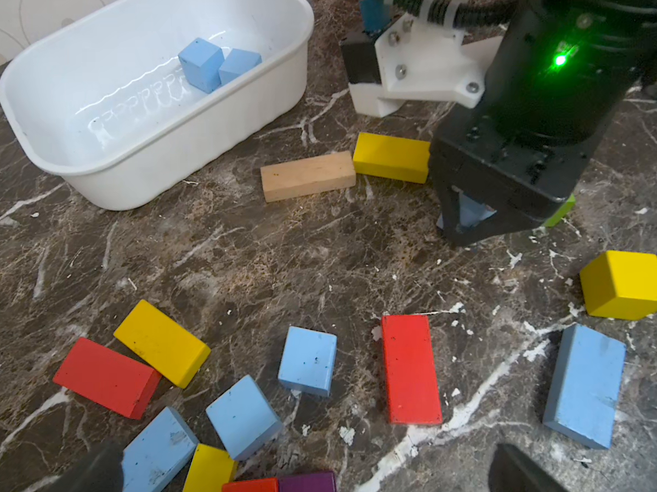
direction to move the cube near (307, 361) to reach the white tub near (153, 176), left or right: left
With the camera unmoved, the horizontal direction the bar must move in to be centred is right.
For the white tub near (153, 176) versus the bar in the camera frame, the vertical direction is up.
The vertical direction in the picture that takes the cube near (307, 361) to the bar is down.
